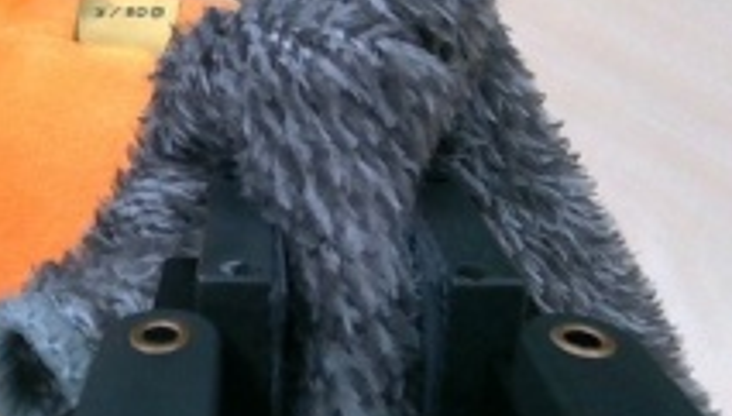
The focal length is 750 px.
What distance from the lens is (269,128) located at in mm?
84

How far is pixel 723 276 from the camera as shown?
0.235m

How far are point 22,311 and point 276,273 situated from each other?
0.115 feet

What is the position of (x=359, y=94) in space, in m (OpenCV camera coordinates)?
(-0.001, -0.013, 0.083)

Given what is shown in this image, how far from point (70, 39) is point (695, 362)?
181mm

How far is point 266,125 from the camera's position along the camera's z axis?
8.4cm

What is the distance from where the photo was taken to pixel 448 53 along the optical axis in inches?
3.50

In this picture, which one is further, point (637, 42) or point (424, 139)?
point (637, 42)

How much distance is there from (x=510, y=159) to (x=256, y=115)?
1.40 inches

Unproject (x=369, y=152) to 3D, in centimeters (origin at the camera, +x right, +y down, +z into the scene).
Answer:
(0.0, -0.6, 8.4)

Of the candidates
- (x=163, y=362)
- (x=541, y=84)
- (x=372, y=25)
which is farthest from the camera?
(x=541, y=84)

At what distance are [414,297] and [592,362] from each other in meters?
0.020

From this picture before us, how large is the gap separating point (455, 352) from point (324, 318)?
1.4 cm

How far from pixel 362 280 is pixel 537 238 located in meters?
0.031

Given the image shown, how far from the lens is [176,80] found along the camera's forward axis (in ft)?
0.301

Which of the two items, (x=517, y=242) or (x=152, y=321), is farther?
(x=517, y=242)

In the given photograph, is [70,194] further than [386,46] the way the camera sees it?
Yes

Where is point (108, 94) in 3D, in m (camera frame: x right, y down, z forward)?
(-0.043, -0.019, 0.121)

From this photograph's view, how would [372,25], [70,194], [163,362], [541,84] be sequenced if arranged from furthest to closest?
[541,84]
[70,194]
[372,25]
[163,362]

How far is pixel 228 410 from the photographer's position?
7.5 cm

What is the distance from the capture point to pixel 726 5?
319 mm

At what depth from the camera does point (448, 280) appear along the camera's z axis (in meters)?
0.075

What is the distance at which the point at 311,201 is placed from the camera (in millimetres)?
82
